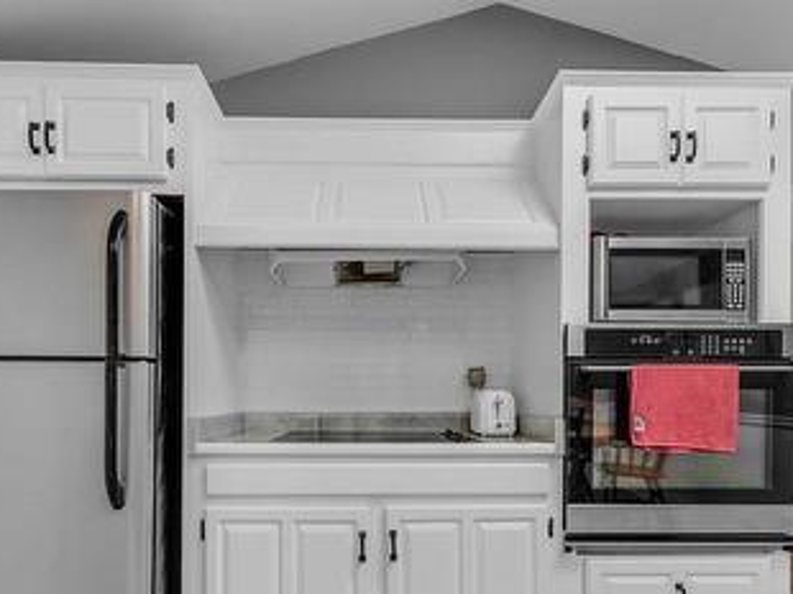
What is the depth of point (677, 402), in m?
2.387
